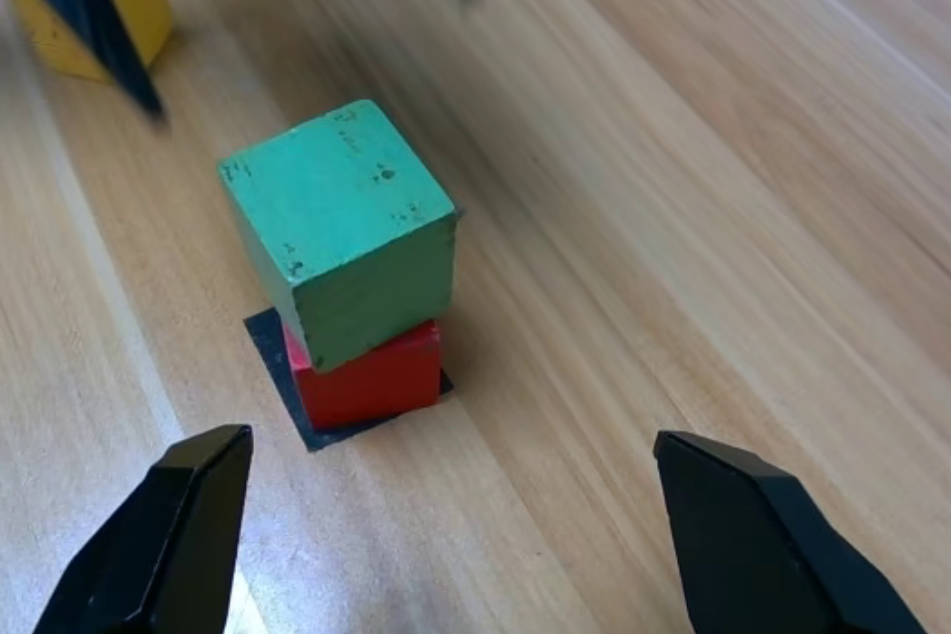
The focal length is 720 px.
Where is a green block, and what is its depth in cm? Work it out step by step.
Location: (345, 218)
Edges: (299, 126), (401, 330)
Apparent size = √((401 − 299)² + (330 − 126)²) = 228 px
True size ≈ 5.7 cm
Depth = focal length × true size / apparent size = 720 × 5.7 / 228 = 18.0 cm
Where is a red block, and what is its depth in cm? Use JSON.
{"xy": [390, 381], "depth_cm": 20.8}
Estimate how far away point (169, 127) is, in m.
0.284
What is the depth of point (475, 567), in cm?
20.8
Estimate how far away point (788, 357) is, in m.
0.236
